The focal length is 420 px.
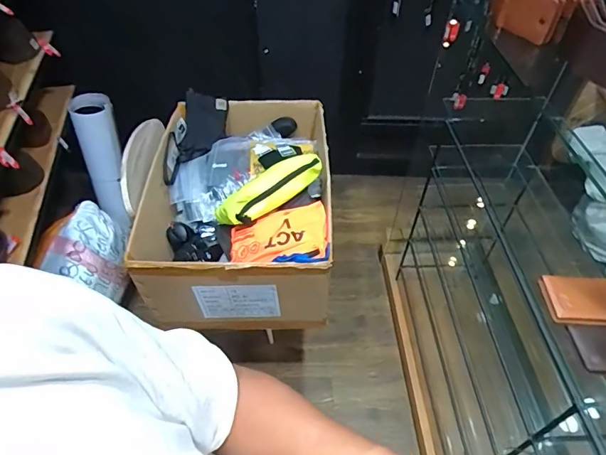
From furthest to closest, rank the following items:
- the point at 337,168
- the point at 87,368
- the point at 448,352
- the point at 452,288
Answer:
the point at 337,168 → the point at 452,288 → the point at 448,352 → the point at 87,368

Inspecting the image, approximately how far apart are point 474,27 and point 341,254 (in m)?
1.08

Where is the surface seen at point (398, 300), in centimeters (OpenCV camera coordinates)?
(39.2, 29.9, 172.4)

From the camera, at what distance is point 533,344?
1.63 m

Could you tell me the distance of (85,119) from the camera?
1.77 metres

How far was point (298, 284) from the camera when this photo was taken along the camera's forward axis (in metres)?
1.06

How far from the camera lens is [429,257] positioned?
1.78 metres

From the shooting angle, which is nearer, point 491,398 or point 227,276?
point 227,276

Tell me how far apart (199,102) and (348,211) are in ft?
3.40

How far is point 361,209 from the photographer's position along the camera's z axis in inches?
86.54

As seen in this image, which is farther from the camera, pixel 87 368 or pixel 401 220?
pixel 401 220

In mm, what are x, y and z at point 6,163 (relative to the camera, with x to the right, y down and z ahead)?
(-860, -185, 1222)

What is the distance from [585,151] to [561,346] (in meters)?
0.78

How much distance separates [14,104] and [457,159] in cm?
137.4

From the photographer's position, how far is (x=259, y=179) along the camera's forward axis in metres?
1.11

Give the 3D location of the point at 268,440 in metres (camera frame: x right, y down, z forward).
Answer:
(-0.034, 0.209, 0.413)

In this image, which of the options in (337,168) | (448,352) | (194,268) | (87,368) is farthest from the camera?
(337,168)

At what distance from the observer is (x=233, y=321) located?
1.21m

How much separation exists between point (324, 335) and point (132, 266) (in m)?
0.92

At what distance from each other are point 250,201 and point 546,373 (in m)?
1.31

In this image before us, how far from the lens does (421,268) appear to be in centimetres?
174.2

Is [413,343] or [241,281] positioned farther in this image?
[413,343]

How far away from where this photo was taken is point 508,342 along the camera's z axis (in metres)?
1.70
